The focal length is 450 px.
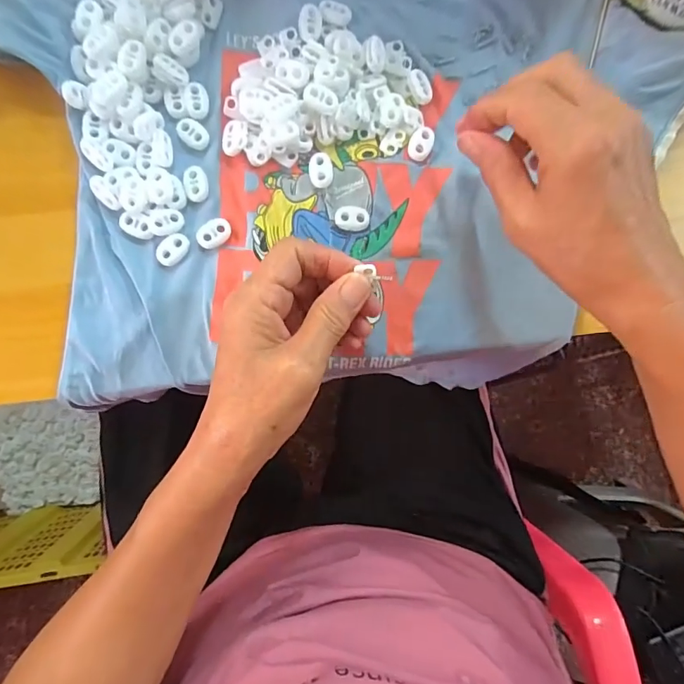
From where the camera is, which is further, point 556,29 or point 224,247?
point 556,29

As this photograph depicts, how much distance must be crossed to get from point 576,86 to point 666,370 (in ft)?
0.489

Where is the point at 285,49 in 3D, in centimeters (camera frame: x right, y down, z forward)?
(-3.7, -19.0, 29.7)

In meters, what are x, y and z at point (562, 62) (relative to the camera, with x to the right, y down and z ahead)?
(0.110, -0.140, 0.237)

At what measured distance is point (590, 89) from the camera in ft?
0.742

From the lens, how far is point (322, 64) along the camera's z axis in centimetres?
28.5

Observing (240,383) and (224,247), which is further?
(224,247)

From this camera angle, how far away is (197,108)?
29.1 cm

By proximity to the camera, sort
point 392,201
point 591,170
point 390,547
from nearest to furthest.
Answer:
point 591,170, point 392,201, point 390,547

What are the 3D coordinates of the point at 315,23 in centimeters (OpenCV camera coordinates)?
(-1.8, -20.6, 29.8)

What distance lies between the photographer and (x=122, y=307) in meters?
0.283

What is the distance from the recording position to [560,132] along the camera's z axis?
21.8 cm

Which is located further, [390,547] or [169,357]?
[390,547]

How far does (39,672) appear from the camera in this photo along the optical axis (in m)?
0.234

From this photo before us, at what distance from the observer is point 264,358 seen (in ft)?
0.732

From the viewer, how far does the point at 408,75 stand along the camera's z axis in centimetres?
30.4

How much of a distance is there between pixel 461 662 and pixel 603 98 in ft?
1.041

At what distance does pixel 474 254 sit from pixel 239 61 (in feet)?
0.658

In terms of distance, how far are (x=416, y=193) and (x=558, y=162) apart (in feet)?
0.337

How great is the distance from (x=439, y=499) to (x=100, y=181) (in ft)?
1.294

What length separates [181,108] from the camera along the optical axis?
29.0 cm

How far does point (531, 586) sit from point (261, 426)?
32.8cm

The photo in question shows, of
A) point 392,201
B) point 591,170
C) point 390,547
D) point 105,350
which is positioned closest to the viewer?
point 591,170
